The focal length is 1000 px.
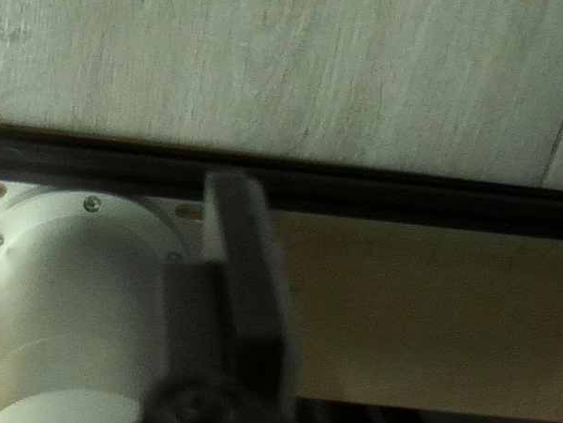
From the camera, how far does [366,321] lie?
60.4cm

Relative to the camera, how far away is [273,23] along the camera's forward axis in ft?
1.640

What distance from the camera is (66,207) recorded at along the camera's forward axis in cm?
50.2

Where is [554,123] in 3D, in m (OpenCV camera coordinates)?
(0.140, -0.046, 0.556)

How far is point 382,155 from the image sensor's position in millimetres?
548

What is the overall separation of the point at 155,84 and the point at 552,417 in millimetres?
341

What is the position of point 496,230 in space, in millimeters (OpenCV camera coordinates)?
(113, 10, 562)

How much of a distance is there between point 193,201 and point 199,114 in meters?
0.048

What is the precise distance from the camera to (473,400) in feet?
2.126

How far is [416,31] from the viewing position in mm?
516

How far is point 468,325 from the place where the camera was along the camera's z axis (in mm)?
618

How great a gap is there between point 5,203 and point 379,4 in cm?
21.7

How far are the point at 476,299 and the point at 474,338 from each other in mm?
28

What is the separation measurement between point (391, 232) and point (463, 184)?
1.84 inches

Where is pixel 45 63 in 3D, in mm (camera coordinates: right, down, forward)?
(-117, -74, 489)

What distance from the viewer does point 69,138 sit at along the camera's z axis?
0.512 meters

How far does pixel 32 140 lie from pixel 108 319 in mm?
128

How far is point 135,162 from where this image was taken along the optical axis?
51.8 cm
